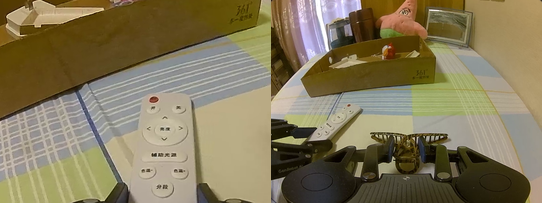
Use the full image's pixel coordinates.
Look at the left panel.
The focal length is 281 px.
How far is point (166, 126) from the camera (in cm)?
19.2
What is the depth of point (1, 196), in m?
0.167
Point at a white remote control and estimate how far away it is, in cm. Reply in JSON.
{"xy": [164, 161], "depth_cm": 16.7}
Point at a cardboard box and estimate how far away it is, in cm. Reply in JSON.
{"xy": [134, 41], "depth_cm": 24.2}
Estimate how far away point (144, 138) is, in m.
0.183
